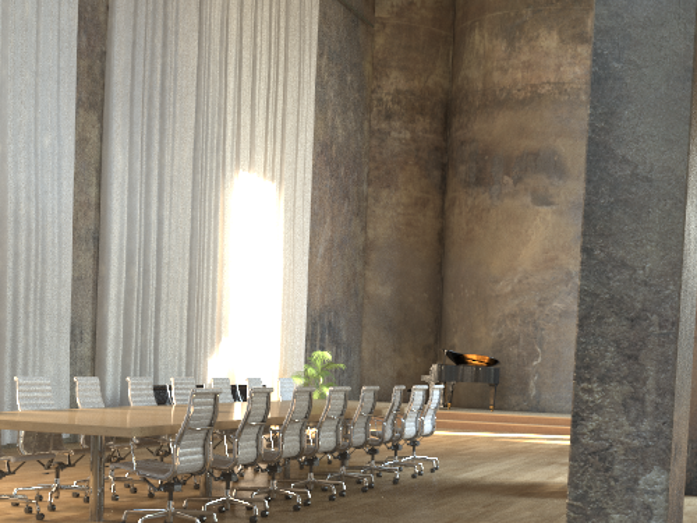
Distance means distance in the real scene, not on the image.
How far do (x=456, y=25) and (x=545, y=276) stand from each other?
652 centimetres

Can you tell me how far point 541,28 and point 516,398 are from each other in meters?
7.92

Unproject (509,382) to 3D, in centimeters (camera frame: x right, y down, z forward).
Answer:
(354, 265, 2684)

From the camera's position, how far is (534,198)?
88.7 feet

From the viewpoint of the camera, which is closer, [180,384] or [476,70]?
[180,384]

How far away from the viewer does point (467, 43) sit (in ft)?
94.1

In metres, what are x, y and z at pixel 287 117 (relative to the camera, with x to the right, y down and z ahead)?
(-1.12, -2.62, 23.55)

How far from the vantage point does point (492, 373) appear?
25.7 meters

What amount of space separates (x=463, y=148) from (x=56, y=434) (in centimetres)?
1959

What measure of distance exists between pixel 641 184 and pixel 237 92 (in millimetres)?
16502

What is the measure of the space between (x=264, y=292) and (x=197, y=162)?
3.37 m

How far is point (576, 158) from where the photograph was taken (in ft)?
88.4

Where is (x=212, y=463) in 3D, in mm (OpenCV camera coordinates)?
(-1022, 1507, 9092)

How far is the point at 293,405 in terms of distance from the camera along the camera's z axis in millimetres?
9953

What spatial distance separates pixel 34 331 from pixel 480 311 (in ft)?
45.3

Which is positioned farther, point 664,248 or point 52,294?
point 52,294

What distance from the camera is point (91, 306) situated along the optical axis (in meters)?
17.1

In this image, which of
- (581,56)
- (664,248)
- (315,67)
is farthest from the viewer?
(581,56)

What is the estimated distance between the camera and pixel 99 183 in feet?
57.1

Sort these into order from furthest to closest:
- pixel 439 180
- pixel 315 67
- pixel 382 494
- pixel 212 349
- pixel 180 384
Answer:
1. pixel 439 180
2. pixel 315 67
3. pixel 212 349
4. pixel 180 384
5. pixel 382 494

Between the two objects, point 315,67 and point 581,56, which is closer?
point 315,67

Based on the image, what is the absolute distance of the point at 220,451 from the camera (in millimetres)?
16125

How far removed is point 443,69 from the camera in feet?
97.2
